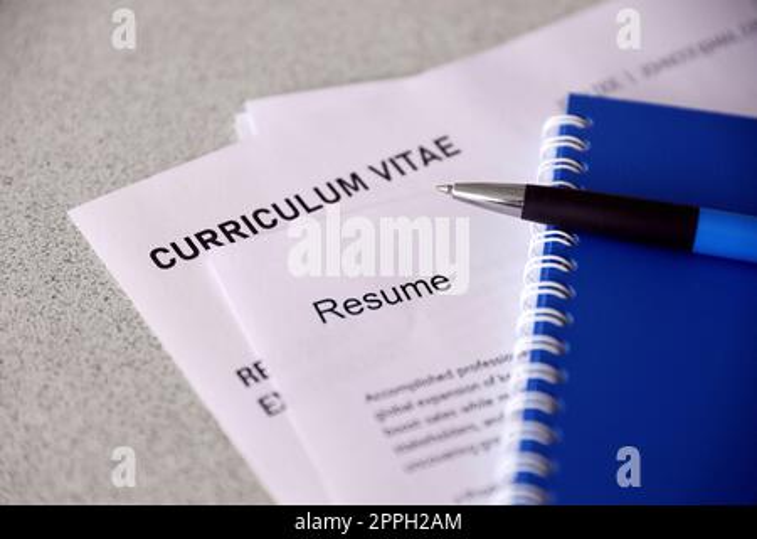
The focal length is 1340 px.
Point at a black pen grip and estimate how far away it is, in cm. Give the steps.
Pixel: (613, 216)
Edge pixels: (524, 201), (695, 229)
Apparent size = sqrt((695 - 524)^2 + (229 - 201)^2) = 173 px
True size ≈ 4.0 cm
Distance from the camera = focal length * true size / apparent size = 1340 * 4.0 / 173 = 31.0 cm
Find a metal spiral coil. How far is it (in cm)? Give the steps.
Pixel: (542, 317)
Edge pixels: (518, 502), (566, 115)
Apparent size = sqrt((566 - 518)^2 + (502 - 115)^2) = 390 px
True size ≈ 8.7 cm
Distance from the camera = focal length * true size / apparent size = 1340 * 8.7 / 390 = 29.9 cm
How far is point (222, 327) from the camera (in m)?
0.31
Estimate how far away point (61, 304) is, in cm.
31.2
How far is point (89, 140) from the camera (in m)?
0.34
